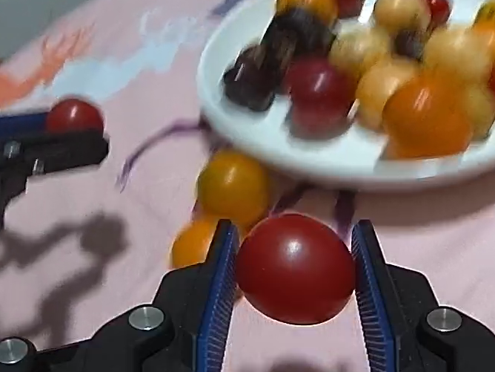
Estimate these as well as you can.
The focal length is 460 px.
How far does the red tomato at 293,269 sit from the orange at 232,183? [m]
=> Looks like 0.118 m.
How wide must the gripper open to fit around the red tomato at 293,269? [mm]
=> Around 30 mm across.
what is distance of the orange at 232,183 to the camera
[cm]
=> Depth: 21.7 cm.
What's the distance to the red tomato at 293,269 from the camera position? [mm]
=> The red tomato at 293,269 sits about 103 mm away.
